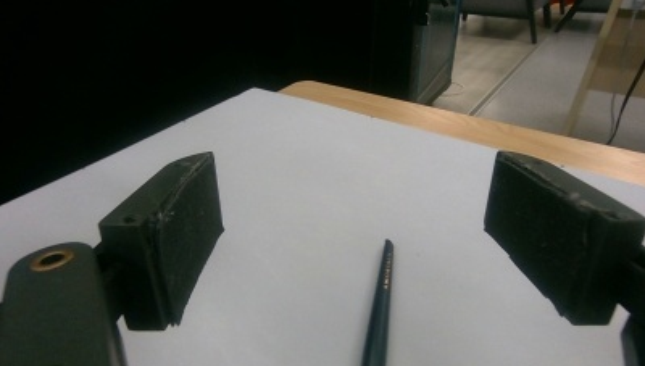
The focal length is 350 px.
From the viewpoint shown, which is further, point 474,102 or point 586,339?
point 474,102

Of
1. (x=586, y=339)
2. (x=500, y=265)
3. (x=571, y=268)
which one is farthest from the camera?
(x=500, y=265)

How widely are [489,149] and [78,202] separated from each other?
39.2 cm

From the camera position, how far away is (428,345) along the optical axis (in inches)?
7.60

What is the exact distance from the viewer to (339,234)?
268mm

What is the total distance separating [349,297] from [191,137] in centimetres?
27.6

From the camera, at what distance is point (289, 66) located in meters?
1.307

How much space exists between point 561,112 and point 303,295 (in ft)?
6.562

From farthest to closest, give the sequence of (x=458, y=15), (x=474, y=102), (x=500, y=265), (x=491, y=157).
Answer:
(x=474, y=102) → (x=458, y=15) → (x=491, y=157) → (x=500, y=265)

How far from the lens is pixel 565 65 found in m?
2.227

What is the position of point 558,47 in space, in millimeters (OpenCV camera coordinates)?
(1735, -996, 2519)

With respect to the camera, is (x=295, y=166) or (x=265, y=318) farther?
(x=295, y=166)

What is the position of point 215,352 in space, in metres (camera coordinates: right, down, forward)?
(-0.061, 0.097, 0.201)

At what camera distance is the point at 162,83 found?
30.32 inches

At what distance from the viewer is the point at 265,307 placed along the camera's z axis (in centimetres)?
22.2

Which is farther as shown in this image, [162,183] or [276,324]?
[276,324]

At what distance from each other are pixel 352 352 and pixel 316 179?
165 mm

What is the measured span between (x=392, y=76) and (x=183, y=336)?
1.345m

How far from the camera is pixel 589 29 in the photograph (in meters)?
2.813

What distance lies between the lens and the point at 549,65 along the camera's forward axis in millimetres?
2252

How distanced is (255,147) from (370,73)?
43.51 inches

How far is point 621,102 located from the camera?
5.753 ft

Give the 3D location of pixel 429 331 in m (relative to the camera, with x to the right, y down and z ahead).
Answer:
(0.062, 0.085, 0.200)
